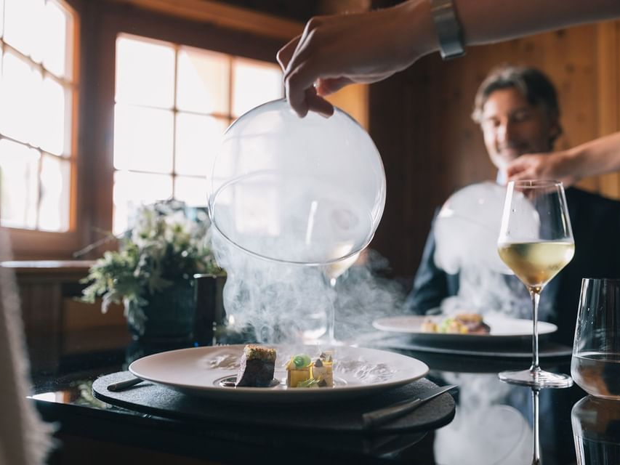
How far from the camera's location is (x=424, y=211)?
437cm

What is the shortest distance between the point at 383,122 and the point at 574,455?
12.2ft

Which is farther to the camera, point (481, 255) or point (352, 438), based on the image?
point (481, 255)

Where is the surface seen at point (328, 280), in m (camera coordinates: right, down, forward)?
(0.04, 0.10, 1.19)

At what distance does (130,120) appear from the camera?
2952 mm

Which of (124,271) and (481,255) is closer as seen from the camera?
(124,271)

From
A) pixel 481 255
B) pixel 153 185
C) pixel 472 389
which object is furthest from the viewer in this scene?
pixel 153 185

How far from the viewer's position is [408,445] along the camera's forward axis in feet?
1.75

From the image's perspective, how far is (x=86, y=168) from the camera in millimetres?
2771

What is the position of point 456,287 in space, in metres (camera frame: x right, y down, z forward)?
(0.63, 0.23, 2.44)

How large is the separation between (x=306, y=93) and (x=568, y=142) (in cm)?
327

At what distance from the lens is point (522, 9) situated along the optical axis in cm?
79

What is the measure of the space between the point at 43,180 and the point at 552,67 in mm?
3152

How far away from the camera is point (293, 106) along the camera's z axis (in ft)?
2.77

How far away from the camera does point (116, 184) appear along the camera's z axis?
289cm

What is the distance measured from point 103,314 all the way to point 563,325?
4.76 ft

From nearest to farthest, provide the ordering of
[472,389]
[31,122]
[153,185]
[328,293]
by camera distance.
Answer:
[472,389], [328,293], [31,122], [153,185]

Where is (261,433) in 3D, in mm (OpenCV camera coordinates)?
(-47, 196, 558)

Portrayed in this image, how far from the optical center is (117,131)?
9.55 feet

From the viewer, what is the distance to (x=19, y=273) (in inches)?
69.4

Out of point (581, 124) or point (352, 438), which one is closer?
point (352, 438)

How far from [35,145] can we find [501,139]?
2037mm

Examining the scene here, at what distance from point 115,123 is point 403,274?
231 cm
